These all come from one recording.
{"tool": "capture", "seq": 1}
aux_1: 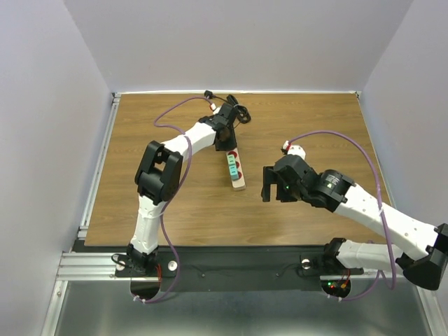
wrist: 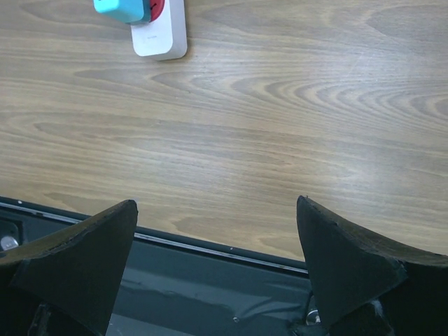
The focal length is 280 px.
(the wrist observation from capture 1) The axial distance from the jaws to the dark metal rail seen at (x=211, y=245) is 2.6 in.
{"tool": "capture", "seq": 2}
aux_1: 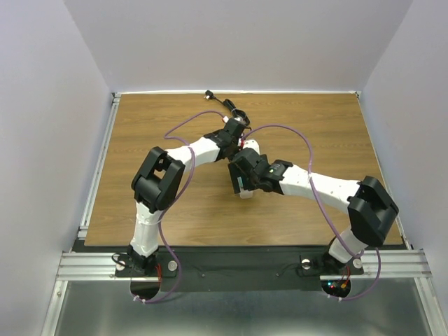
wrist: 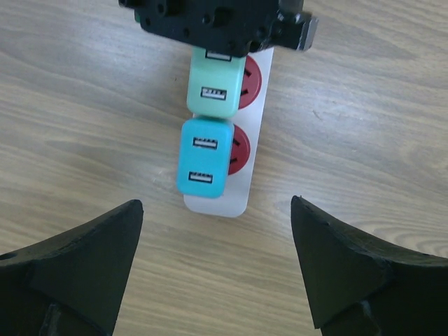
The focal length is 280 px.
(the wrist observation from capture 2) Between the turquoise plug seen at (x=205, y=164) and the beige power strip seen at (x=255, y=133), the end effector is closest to the turquoise plug.
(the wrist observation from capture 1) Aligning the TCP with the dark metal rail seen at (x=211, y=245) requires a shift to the left.
